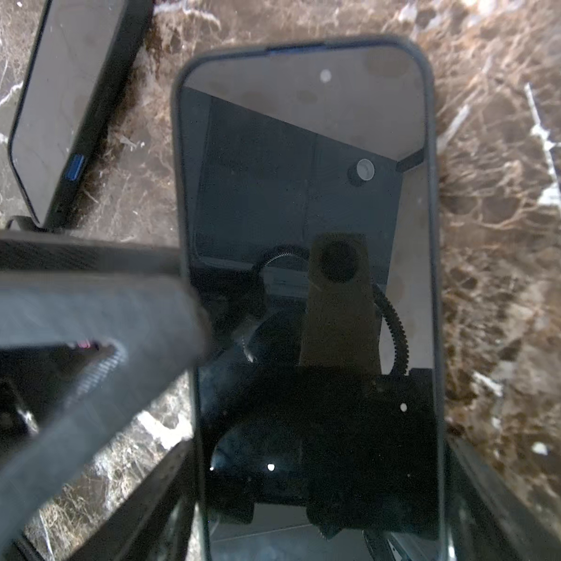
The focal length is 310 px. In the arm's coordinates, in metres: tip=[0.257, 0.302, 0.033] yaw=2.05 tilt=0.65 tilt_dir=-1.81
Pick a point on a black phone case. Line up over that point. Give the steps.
Black phone case: pixel (134, 20)
Going straight down, the gripper lands at: (320, 457)
Offset right in the picture ≈ -0.103 m
Offset up in the picture ≈ 0.159 m
Picture right, in the arm's axes = (cos(yaw), sin(yaw)) = (cos(2.05), sin(2.05)) = (-0.461, 0.887)
Picture up, in the arm's axes = (-sin(yaw), cos(yaw)) = (-0.887, -0.461)
Move = offset right × picture right + offset up × picture up = -0.103 × (-0.461, 0.887) + 0.159 × (-0.887, -0.461) = (-0.094, -0.165) m
Target = tip + move = (0.257, 0.302) + (-0.094, -0.165) = (0.163, 0.137) m
Length of the move = √((-0.094)² + (-0.165)²) = 0.190 m
Lined up already (within 0.02 m)? 0.190 ≥ 0.02, so no
